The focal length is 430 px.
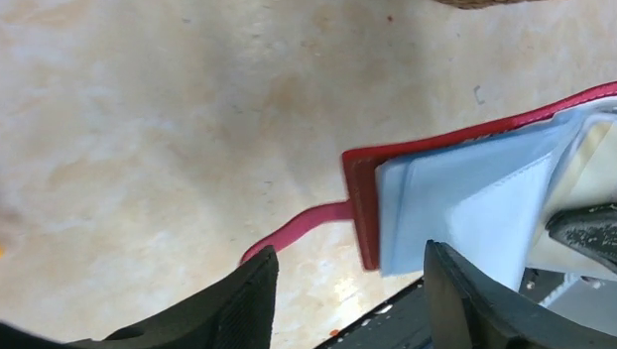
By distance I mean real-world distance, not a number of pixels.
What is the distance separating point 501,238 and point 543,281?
0.292 m

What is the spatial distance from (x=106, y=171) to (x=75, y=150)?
0.016m

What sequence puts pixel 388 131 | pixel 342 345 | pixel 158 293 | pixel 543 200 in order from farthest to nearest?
pixel 342 345, pixel 388 131, pixel 158 293, pixel 543 200

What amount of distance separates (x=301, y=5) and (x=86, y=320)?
0.204 meters

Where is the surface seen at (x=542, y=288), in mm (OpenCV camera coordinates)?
(240, 117, 410)

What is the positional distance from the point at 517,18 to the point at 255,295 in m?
0.312

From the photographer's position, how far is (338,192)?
0.933ft

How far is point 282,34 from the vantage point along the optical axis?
24.5 cm

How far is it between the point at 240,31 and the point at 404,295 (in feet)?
0.748

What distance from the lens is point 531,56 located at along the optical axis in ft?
1.105

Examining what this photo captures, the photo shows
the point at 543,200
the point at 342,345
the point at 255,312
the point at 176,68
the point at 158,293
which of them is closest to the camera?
the point at 255,312

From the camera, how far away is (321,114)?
266 mm

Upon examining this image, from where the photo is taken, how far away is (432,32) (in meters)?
0.289

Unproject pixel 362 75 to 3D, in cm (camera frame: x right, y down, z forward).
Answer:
(3.5, -6.2, 27.3)

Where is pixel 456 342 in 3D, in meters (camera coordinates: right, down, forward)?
(0.035, 0.040, 0.096)

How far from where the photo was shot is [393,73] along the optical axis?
282 mm

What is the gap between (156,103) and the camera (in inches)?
8.84

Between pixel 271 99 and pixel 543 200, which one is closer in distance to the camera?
pixel 543 200

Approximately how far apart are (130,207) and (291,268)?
0.342 ft

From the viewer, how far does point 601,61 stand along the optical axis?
382mm

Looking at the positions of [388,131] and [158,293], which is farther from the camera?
[388,131]

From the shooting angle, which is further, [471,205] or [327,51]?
[327,51]

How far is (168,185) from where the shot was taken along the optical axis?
23.6cm
